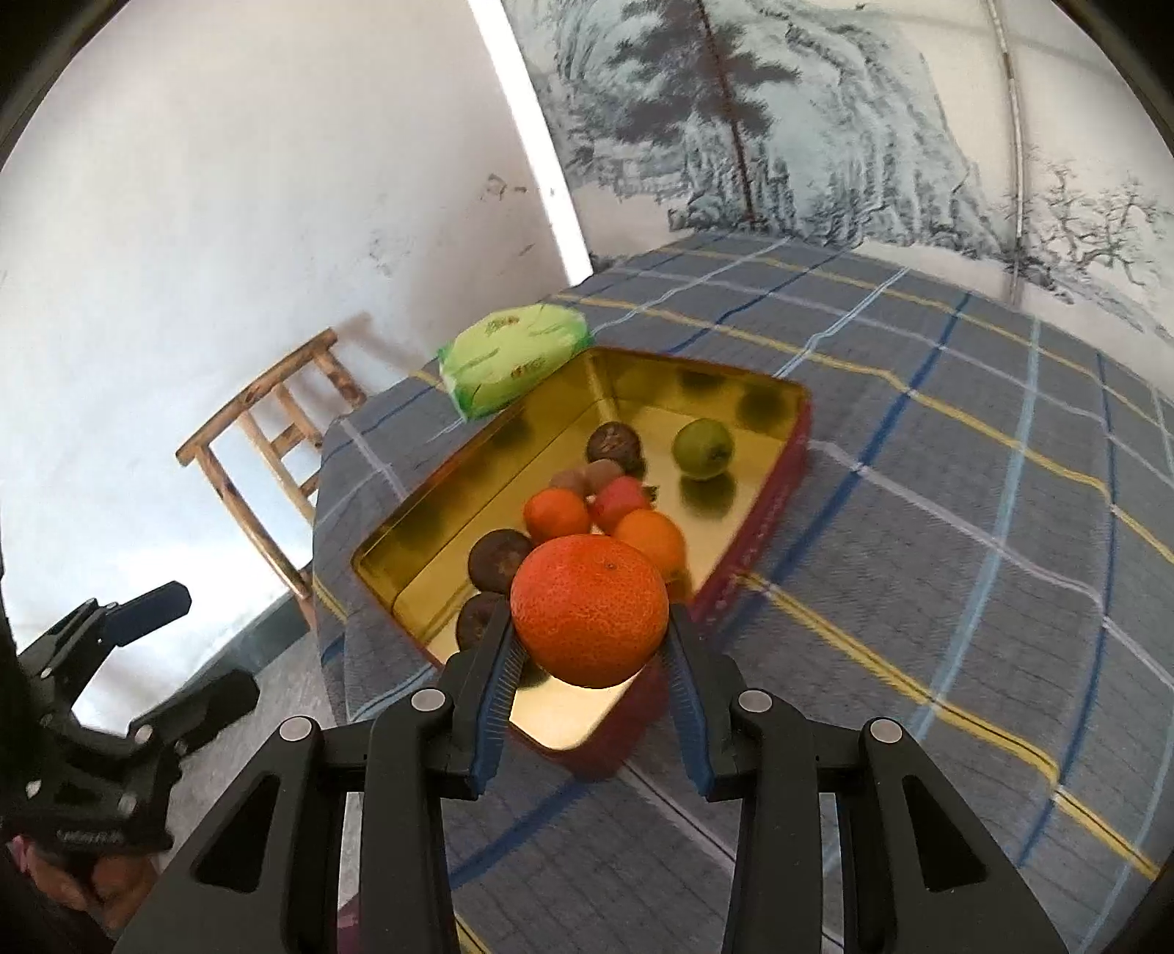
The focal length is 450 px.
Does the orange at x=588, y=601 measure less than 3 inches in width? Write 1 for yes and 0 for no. 1
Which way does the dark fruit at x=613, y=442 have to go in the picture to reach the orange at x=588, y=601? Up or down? down
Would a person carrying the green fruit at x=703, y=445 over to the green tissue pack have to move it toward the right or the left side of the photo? left
